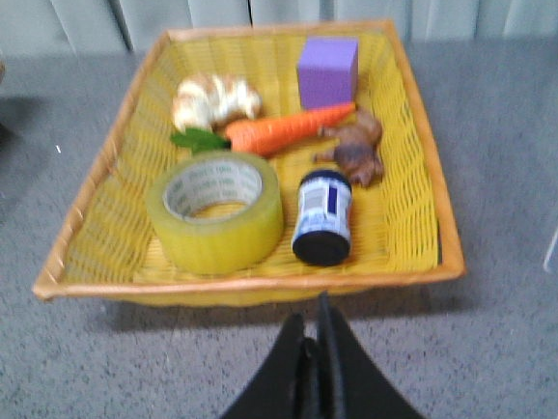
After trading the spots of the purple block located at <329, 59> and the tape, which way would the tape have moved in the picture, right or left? right
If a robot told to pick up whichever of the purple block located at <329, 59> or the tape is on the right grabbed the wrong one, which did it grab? the tape
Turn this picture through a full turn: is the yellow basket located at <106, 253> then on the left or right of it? left
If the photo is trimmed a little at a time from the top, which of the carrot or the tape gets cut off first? the carrot
